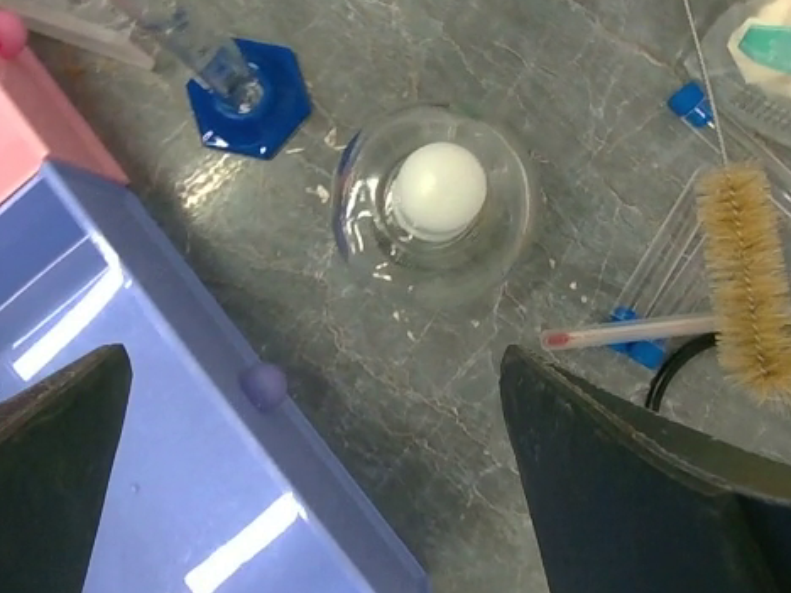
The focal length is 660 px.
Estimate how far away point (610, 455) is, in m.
0.094
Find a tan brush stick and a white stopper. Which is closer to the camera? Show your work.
Tan brush stick: pixel (747, 277), depth: about 24.7 cm
White stopper: pixel (440, 195), depth: about 19.1 cm
Comparison: 19.1 < 24.7
Closer: white stopper
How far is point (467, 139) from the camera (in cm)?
28.6
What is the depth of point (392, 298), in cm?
29.5
